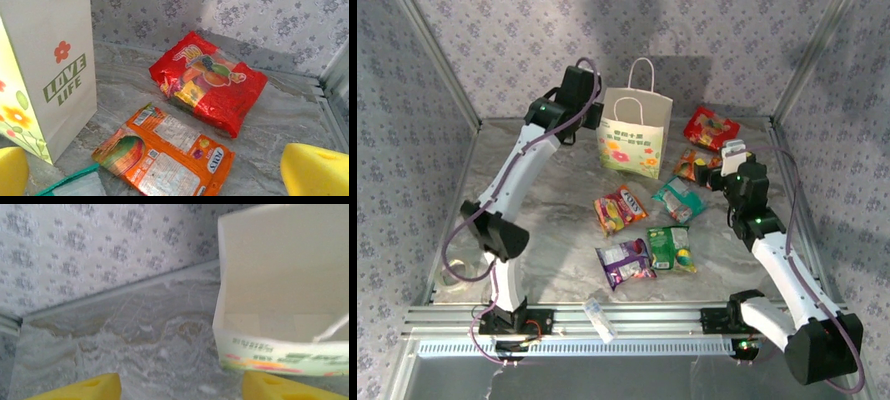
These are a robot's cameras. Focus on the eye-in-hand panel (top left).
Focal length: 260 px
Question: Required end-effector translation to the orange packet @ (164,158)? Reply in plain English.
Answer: 0.7 inches to the right, 7.7 inches down and 7.4 inches forward, relative to the hand.

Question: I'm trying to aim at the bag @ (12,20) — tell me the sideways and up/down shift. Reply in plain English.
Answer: About 4.5 inches to the left and 0.5 inches up.

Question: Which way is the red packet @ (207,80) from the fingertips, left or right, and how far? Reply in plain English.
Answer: Looks like 3.6 inches to the right.

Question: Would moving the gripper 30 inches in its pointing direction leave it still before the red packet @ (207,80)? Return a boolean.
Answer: False

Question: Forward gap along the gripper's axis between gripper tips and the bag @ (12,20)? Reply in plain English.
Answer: 5.3 inches.

